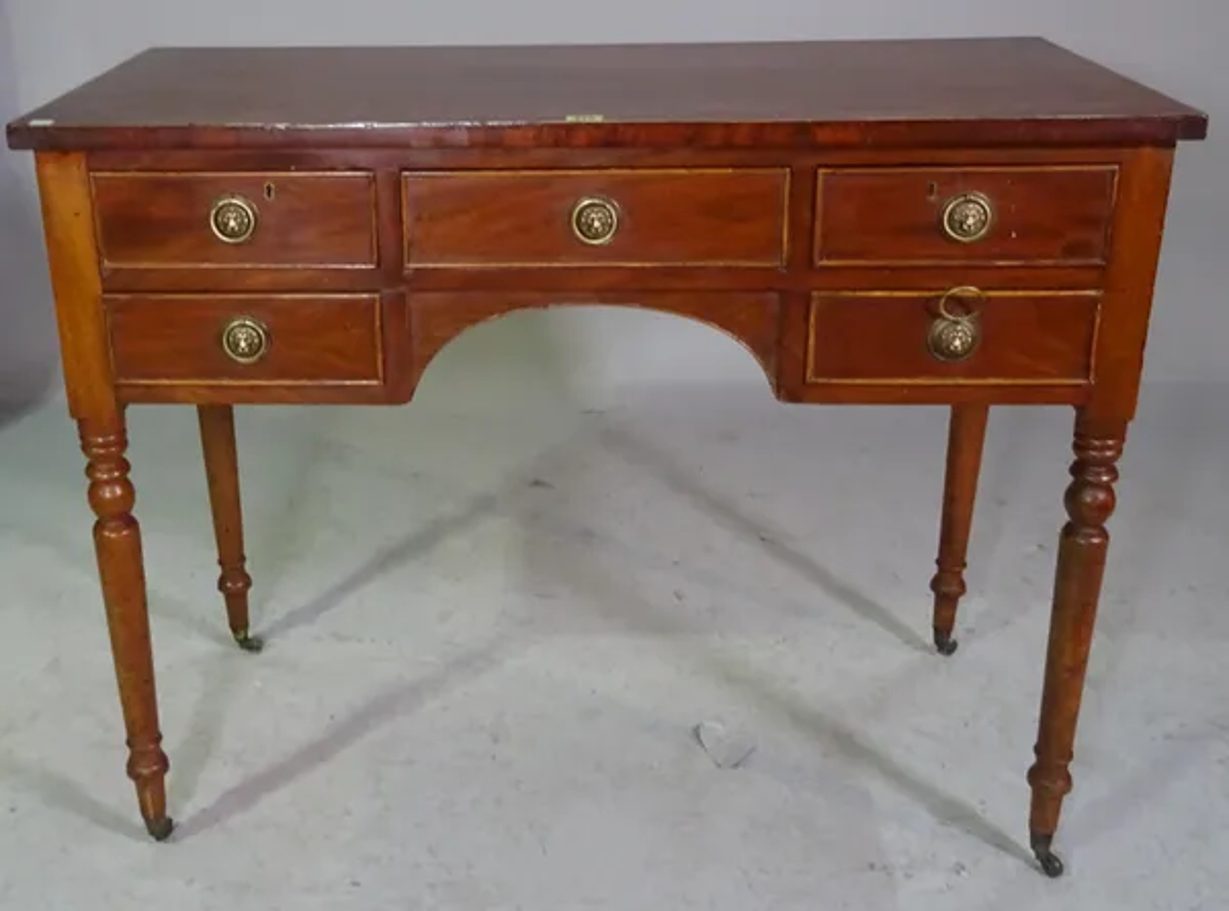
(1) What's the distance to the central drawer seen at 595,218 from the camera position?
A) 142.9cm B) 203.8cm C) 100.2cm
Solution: B
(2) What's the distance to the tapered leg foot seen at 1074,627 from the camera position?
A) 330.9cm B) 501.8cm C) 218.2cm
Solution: C
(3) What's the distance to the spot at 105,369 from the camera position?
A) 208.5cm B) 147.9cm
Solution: A
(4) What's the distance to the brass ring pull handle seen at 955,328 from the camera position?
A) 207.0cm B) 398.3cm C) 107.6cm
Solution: A
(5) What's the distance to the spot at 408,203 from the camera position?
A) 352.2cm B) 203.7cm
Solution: B
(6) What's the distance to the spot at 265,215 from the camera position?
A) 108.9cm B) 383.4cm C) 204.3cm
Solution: C
